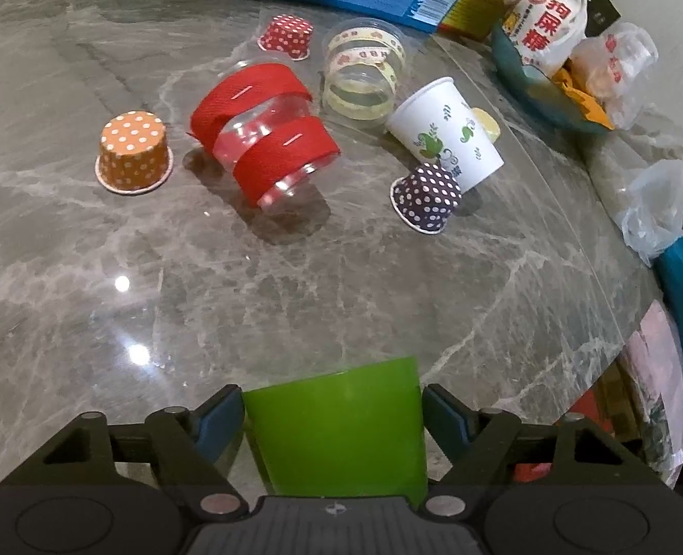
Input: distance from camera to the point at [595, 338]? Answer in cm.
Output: about 31.8 centimeters
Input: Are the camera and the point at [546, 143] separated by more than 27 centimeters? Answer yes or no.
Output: yes
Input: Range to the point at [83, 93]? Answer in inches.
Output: about 8.1 inches
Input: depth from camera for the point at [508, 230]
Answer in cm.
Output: about 31.8 centimeters
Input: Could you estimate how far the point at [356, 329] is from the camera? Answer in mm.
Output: about 213 millimeters
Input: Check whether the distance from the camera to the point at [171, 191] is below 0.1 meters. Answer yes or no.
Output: no
